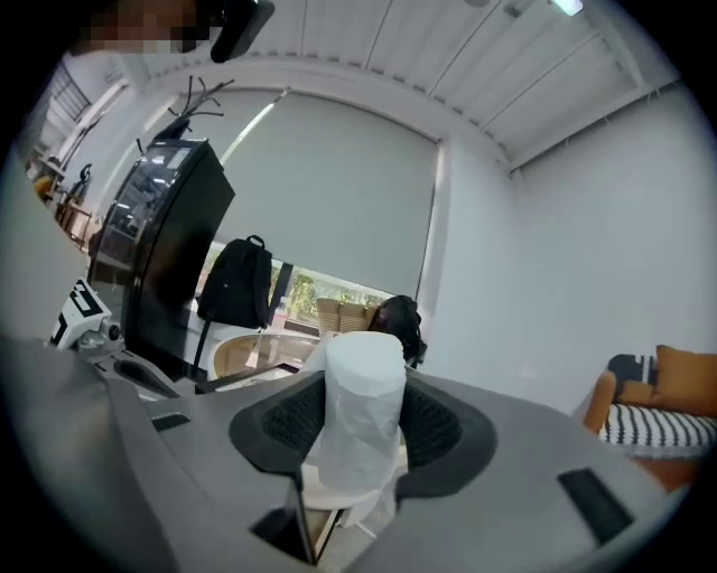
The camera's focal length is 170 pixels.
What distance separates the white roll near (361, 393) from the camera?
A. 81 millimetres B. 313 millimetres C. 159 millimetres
A
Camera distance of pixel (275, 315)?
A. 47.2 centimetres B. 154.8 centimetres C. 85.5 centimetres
C
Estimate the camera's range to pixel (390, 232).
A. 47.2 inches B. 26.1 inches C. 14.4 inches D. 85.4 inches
A
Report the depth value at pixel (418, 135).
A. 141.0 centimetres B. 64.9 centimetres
A
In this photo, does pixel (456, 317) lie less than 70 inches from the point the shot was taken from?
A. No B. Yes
B
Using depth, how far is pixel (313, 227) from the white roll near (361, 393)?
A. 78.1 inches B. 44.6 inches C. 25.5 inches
B
